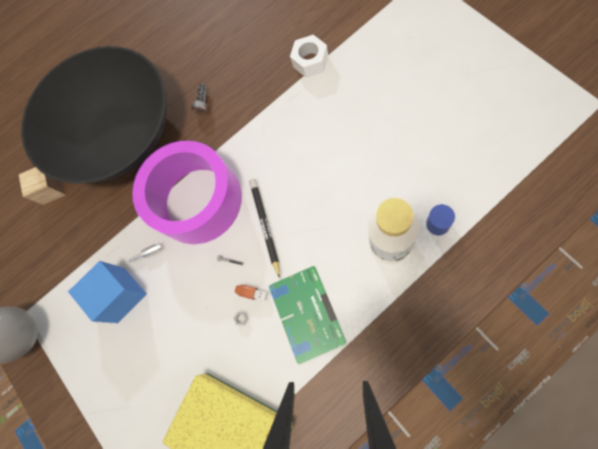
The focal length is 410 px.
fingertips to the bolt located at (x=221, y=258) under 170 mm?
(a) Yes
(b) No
(b) No
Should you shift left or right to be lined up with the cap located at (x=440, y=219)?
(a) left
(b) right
(b) right
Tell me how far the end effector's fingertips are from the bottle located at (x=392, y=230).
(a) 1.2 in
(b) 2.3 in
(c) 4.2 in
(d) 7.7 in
(d) 7.7 in
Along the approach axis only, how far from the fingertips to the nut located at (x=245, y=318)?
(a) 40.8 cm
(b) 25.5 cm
(b) 25.5 cm
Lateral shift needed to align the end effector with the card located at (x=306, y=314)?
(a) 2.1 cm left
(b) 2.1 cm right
(a) 2.1 cm left
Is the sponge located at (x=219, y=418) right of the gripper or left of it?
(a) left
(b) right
(a) left
